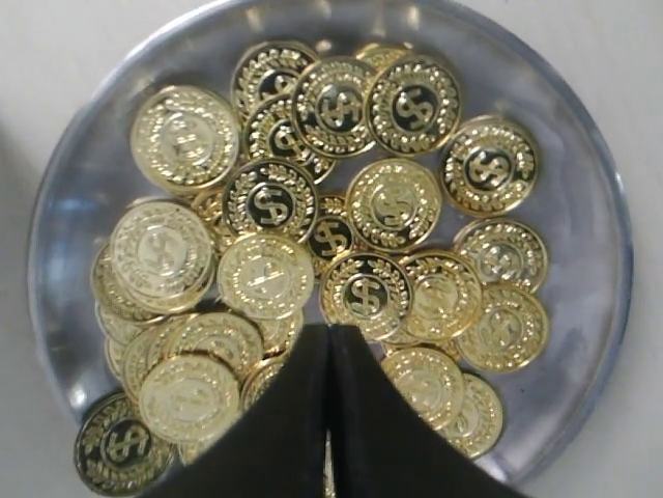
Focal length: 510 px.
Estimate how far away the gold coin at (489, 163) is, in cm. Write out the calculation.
Physical span ≈ 3.4 cm
Endpoints: (470, 212), (507, 121)
Span in the image = √((507 − 470)² + (212 − 121)²) = 98 px
Depth = focal length × physical span ÷ span in the image = 510 × 3.4 ÷ 98 = 17.7 cm
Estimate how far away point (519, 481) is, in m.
0.19
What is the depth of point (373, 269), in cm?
18.5
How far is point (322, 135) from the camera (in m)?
0.18
